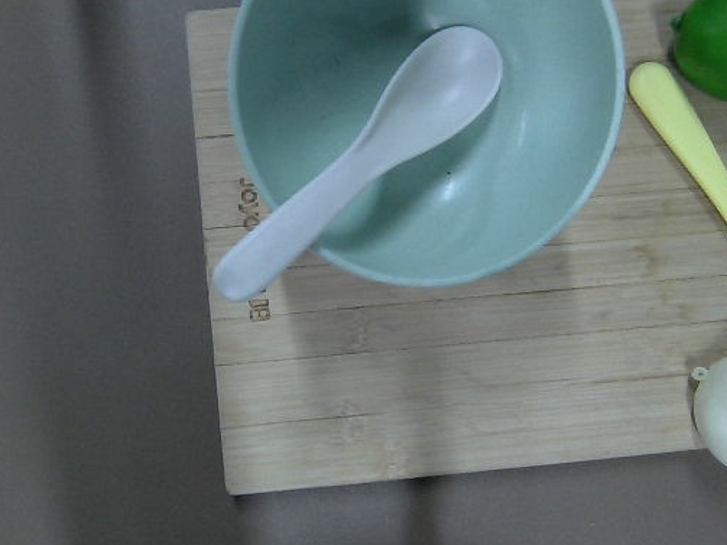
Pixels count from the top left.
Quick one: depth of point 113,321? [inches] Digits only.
13.2

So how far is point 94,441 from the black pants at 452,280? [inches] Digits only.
No black pants in view

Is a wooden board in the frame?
Yes

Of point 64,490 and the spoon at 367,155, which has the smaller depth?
spoon at 367,155

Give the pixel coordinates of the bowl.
323,42

